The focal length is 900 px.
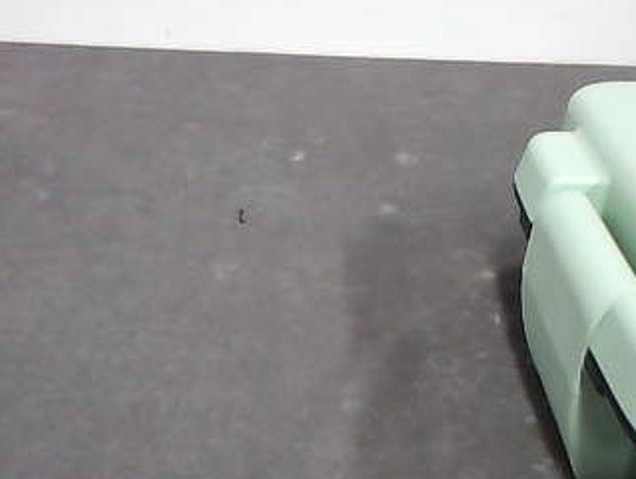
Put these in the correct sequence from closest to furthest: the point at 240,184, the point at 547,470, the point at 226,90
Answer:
the point at 547,470, the point at 240,184, the point at 226,90

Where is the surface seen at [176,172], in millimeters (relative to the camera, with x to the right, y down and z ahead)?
(-79, -37, 515)

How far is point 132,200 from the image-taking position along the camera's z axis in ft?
1.581

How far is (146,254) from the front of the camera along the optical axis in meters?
0.430

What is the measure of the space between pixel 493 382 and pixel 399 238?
0.122m

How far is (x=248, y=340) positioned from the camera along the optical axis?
37.0 centimetres

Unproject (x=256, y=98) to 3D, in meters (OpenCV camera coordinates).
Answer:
(-0.041, -0.093, 0.622)

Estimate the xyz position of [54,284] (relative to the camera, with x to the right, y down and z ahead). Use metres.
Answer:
(-0.115, 0.020, 0.404)

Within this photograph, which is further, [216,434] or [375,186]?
[375,186]

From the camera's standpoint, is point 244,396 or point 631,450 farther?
point 244,396

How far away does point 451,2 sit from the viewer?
69.7 cm

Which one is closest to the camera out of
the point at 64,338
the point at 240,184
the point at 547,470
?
the point at 547,470

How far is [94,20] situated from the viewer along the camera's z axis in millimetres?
700

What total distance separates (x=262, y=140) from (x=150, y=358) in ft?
0.751

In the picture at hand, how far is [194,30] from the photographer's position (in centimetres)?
70.5

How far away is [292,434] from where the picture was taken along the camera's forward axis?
319 mm

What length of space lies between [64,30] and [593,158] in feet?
1.576

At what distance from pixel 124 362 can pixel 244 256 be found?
0.318 feet

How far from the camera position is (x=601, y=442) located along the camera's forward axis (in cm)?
28.2

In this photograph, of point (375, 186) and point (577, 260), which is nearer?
point (577, 260)

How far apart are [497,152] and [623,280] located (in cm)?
29.1

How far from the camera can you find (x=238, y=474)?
301 millimetres
